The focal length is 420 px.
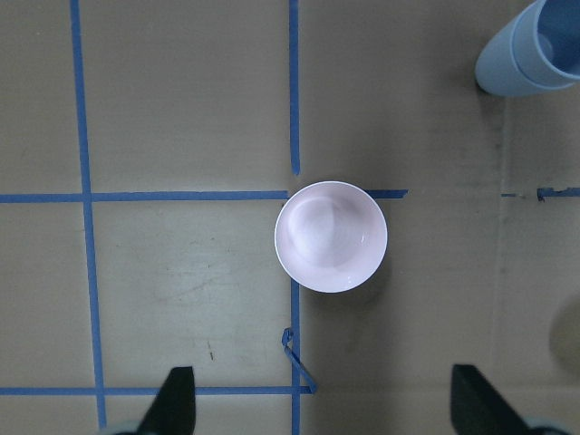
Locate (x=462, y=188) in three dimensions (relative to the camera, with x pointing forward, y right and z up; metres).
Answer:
(0.479, 0.193, 0.032)

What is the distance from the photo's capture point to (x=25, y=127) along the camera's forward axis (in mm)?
469

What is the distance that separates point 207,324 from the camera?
499mm

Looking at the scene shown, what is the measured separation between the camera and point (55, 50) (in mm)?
459

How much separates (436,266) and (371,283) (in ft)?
0.257

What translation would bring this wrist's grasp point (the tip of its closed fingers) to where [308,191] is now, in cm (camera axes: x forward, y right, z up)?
(29.5, 0.4, 8.6)

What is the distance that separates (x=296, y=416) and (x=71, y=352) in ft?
0.931

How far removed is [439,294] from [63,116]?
0.475 meters

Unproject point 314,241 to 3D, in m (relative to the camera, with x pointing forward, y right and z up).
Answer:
(0.483, 0.023, -0.029)

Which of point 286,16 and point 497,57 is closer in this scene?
point 497,57

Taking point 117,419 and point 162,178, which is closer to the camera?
point 162,178

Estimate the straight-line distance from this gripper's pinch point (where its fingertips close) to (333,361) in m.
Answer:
0.365

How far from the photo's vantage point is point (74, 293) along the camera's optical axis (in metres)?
0.494

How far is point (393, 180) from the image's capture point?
0.478 metres

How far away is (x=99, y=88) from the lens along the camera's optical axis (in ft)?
1.524

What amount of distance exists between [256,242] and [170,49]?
0.234 metres

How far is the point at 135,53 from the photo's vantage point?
0.460 m

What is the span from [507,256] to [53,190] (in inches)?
20.87

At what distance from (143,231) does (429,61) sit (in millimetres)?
374

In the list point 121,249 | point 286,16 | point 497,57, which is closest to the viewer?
point 497,57

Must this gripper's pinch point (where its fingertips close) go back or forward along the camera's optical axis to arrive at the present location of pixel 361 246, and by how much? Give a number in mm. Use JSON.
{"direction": "forward", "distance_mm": 315}

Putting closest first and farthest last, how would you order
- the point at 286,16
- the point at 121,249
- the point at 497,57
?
the point at 497,57 → the point at 286,16 → the point at 121,249

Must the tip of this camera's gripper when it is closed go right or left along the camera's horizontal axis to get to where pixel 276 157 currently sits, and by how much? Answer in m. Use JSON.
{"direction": "left", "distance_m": 0.031}

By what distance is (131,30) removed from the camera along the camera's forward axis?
456 mm

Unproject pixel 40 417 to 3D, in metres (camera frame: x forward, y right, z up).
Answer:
(0.514, -0.313, -0.248)

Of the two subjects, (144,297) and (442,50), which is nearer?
(442,50)

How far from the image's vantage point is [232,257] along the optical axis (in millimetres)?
489
